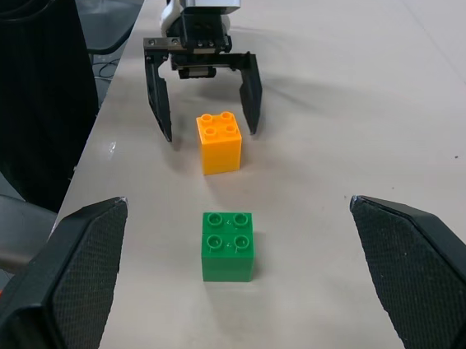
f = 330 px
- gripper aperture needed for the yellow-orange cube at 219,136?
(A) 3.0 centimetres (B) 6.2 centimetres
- A
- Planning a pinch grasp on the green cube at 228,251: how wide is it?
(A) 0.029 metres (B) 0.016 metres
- A
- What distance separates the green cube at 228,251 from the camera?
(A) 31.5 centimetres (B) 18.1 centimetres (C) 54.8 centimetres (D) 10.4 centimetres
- B
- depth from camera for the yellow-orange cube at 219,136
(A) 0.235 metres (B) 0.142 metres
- A
